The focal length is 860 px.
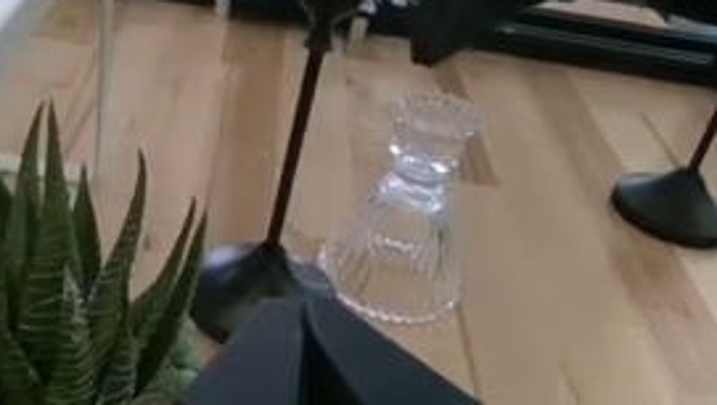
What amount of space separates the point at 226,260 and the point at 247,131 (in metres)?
0.163

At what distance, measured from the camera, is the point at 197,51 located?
2.154 feet

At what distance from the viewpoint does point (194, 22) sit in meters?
0.703

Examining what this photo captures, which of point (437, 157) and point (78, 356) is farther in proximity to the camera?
point (437, 157)

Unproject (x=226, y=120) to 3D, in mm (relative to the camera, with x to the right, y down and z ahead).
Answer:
(-90, -55, 571)

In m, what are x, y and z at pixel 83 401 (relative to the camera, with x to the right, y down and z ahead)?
(-0.069, 0.050, 0.208)

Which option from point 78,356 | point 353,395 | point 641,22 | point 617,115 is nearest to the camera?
point 353,395

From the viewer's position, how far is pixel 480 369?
1.355ft

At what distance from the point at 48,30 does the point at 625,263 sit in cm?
44.1

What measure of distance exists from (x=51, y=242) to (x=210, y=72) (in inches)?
17.03

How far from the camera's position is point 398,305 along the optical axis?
439 millimetres

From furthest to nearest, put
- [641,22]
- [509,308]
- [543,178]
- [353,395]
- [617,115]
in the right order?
[641,22] > [617,115] > [543,178] > [509,308] > [353,395]

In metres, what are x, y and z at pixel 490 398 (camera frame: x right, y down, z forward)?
(0.057, 0.087, 0.396)

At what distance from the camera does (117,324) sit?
216 mm

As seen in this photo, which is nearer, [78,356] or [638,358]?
[78,356]

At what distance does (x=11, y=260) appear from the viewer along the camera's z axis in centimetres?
21.5

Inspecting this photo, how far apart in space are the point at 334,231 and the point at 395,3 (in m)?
0.322

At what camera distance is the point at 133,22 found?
68.5 centimetres

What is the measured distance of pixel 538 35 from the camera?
77.2 centimetres

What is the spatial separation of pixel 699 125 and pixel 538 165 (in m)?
0.189

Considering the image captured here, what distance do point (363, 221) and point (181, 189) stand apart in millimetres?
106

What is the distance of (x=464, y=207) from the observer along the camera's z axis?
53.7 centimetres

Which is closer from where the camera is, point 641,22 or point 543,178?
point 543,178
